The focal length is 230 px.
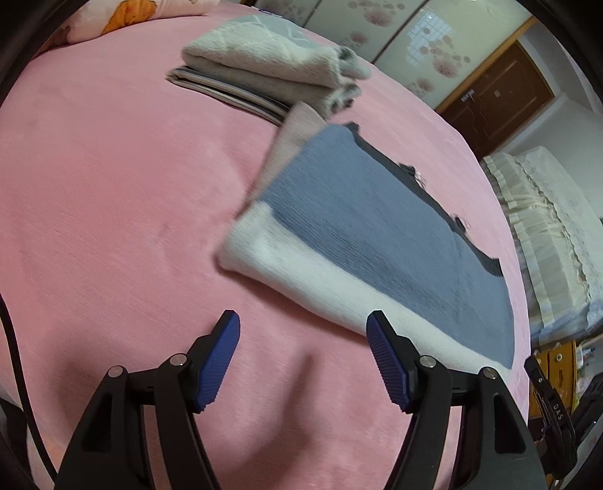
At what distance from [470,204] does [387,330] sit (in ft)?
1.762

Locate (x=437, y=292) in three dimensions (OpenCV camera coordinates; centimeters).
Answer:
(13.0, 3.5, 19.2)

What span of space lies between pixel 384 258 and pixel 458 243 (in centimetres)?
17.3

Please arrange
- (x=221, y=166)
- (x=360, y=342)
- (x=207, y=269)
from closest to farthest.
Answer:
(x=207, y=269), (x=360, y=342), (x=221, y=166)

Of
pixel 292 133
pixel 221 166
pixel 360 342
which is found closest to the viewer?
pixel 360 342

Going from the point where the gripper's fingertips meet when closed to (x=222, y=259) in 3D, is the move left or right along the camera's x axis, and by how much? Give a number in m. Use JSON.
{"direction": "left", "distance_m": 0.047}

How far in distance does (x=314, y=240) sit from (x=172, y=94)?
24.6 centimetres

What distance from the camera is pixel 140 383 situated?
0.060 m

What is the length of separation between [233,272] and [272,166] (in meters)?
0.101

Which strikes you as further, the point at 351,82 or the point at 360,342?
the point at 351,82

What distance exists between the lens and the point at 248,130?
0.218 metres

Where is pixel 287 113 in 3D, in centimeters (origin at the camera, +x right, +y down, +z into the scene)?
(-1.5, -16.8, 23.7)

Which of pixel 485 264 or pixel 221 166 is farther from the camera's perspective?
pixel 485 264

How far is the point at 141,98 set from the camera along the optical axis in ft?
0.562

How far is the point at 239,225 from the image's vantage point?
0.444 ft

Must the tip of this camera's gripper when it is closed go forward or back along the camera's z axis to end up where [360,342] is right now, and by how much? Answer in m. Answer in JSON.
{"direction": "forward", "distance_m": 0.025}

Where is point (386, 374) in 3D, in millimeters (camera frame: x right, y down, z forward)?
(36, 50, 83)

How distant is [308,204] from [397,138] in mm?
365

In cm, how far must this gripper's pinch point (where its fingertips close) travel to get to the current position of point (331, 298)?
2.5

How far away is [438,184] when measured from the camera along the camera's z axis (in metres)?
0.381

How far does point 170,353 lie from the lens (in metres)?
0.103

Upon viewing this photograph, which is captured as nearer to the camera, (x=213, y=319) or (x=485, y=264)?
(x=213, y=319)

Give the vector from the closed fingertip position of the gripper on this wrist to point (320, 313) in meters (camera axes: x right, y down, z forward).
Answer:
(0.013, 0.002, 0.015)

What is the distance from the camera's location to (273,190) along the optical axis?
0.493ft

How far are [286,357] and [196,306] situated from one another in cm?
6.0

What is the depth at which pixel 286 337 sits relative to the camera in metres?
0.135

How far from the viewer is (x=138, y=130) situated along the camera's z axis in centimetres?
15.5
